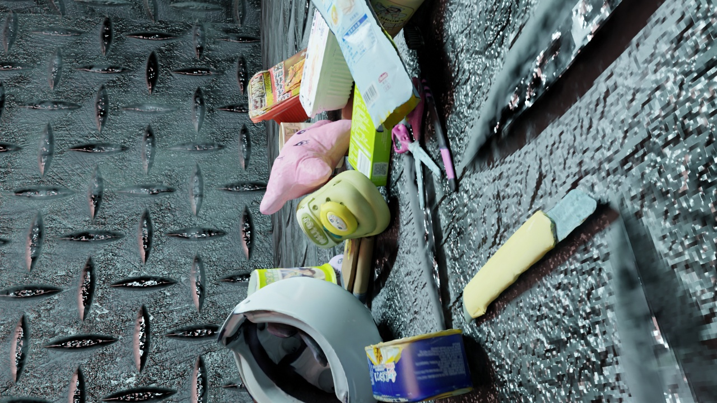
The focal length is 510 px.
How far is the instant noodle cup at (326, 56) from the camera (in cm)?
76.3
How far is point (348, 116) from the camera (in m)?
0.754
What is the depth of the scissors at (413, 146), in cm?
53.0
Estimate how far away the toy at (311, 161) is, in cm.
76.2
